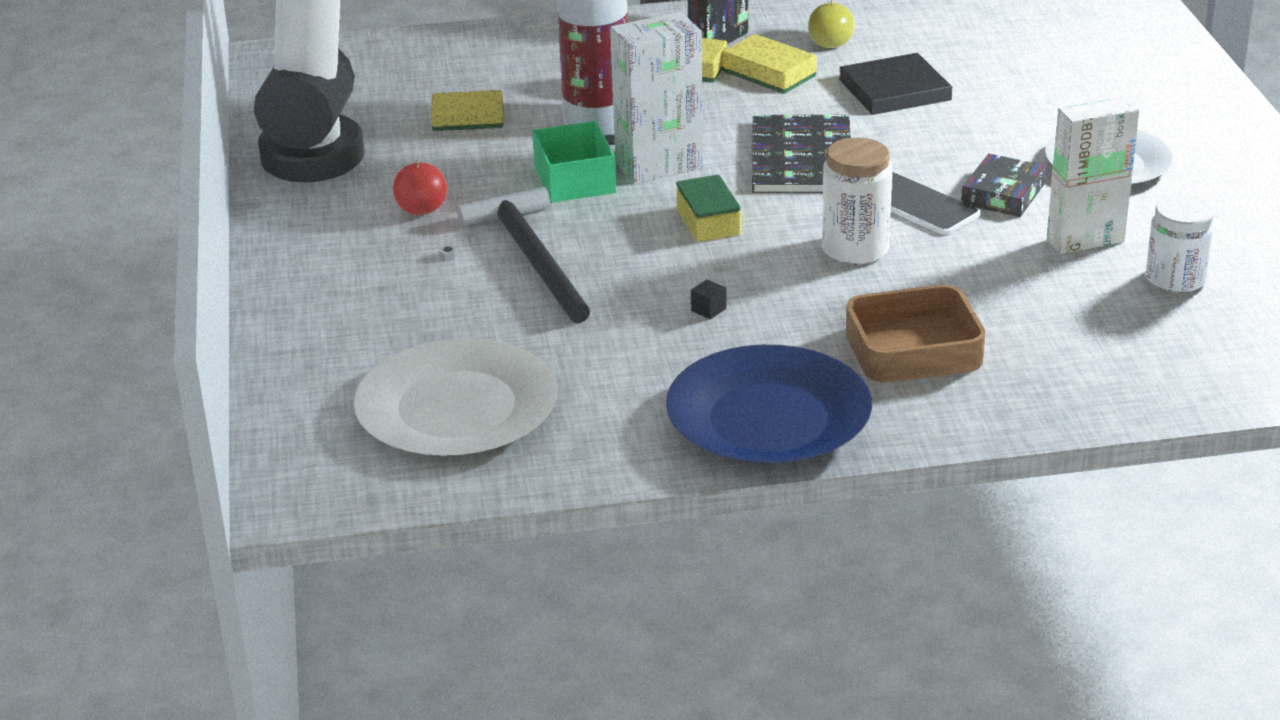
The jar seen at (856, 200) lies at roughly 249 cm from the camera.
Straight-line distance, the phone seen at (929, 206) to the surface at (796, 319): 29 cm.
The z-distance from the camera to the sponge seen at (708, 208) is 259 cm.
